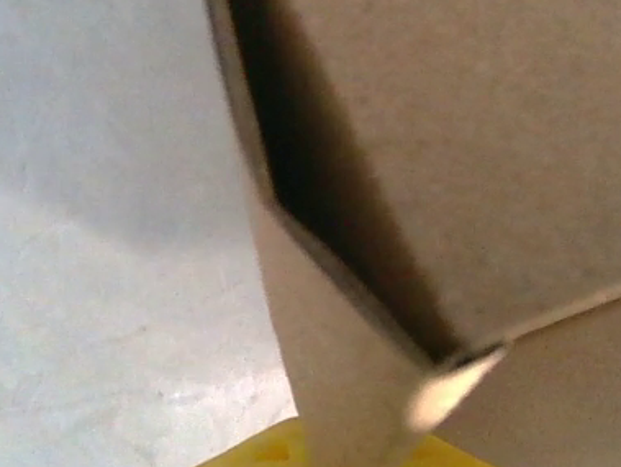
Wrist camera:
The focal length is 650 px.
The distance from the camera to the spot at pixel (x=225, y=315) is 16.9 cm.
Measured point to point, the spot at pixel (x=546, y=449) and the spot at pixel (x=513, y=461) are 1.0 cm apart.
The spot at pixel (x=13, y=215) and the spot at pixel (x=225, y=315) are 5.6 cm apart.
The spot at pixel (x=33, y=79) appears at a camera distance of 14.5 cm.
